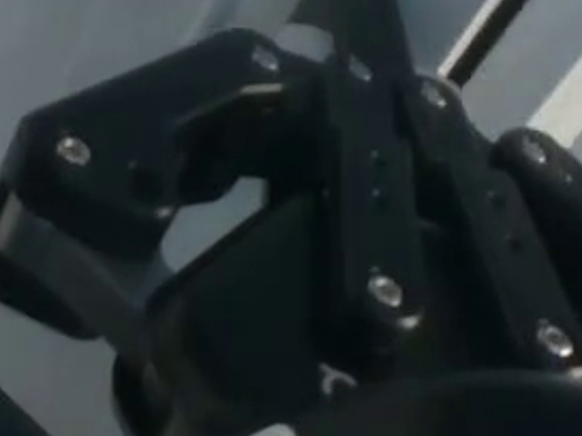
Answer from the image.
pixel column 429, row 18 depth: 0.259 m
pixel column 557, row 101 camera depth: 0.267 m
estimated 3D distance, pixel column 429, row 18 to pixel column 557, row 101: 0.031 m
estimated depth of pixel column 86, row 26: 0.319 m
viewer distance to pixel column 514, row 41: 0.264 m
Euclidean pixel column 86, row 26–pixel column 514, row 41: 0.110 m
